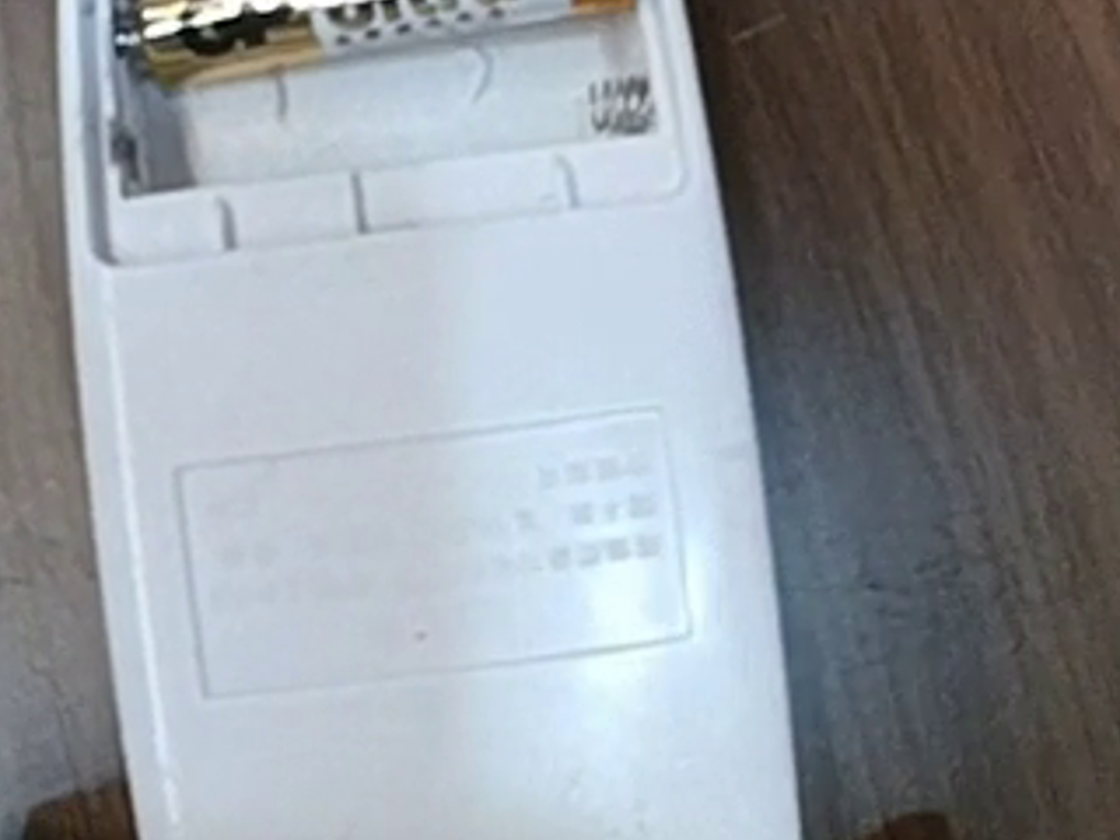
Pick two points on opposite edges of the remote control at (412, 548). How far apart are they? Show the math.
Actual size: about 5.2 cm
Edge pixels: (103, 582), (764, 511)
Size in the image = sqrt((764 - 103)^2 + (582 - 511)^2) = 665 px
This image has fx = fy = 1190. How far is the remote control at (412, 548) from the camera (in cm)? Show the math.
Depth = focal length * actual size / size in the image = 1190 * 5.2 / 665 = 9.3 cm
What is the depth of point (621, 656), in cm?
8.8
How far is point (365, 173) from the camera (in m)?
0.10
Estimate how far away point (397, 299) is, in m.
0.09
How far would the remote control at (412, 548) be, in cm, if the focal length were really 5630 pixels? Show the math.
Depth = focal length * actual size / size in the image = 5630 * 5.2 / 665 = 44.0 cm
